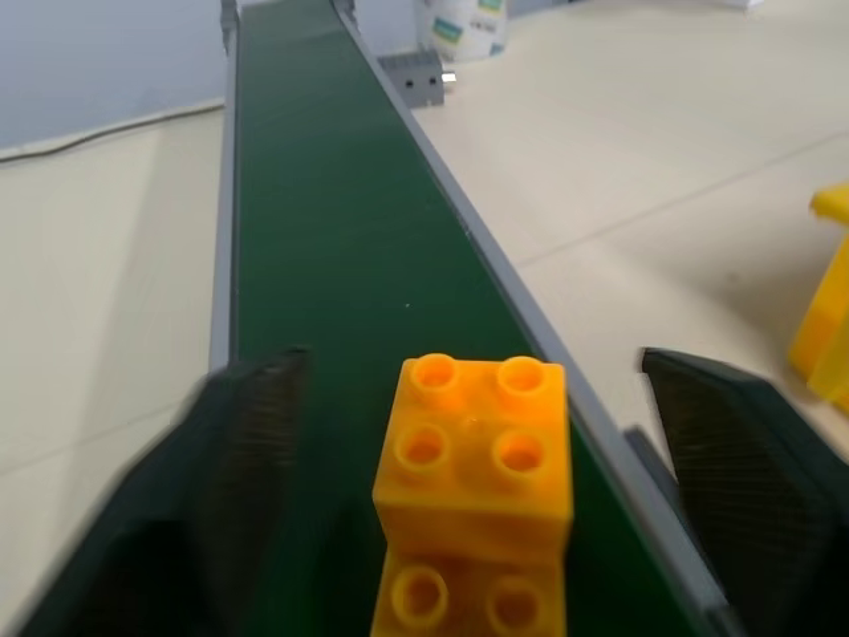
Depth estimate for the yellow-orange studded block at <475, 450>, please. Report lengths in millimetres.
The camera is 85 millimetres from the yellow-orange studded block at <475, 450>.
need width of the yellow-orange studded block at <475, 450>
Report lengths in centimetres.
3.0 centimetres, roughly.
